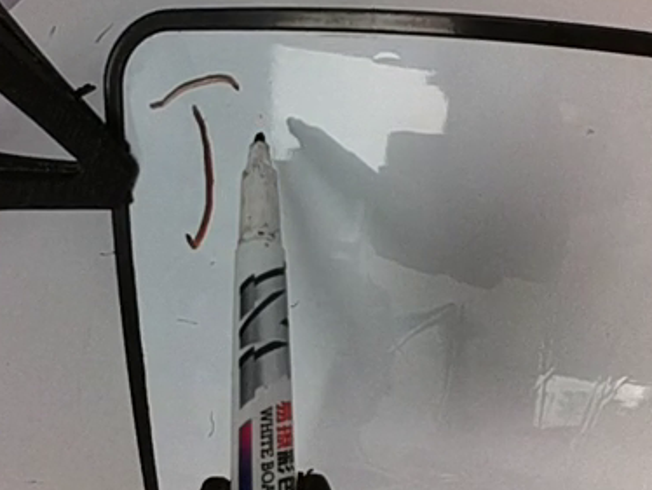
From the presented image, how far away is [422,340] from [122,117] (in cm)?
10.3

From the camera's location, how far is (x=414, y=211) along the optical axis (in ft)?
0.490

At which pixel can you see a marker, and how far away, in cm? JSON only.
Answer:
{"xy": [257, 299], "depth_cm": 10.5}

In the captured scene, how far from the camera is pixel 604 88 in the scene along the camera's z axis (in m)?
0.128

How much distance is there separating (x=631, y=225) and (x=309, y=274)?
0.085m

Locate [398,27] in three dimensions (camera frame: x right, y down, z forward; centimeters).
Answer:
(1.7, -5.0, 13.2)

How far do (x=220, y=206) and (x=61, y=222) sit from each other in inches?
9.47

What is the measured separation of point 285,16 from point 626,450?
0.155 metres

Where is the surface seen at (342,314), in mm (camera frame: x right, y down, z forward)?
(5, 19, 164)

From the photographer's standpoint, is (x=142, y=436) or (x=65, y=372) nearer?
(x=142, y=436)

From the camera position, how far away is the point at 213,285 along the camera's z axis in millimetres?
170

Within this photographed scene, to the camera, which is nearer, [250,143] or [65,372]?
[250,143]

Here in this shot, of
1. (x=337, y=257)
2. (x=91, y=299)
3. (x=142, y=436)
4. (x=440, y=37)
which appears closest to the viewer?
(x=440, y=37)

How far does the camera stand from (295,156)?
5.95 inches

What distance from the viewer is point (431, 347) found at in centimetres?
16.2

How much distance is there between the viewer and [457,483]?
175mm

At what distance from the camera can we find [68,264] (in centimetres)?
33.9

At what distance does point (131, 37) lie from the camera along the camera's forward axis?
0.485ft
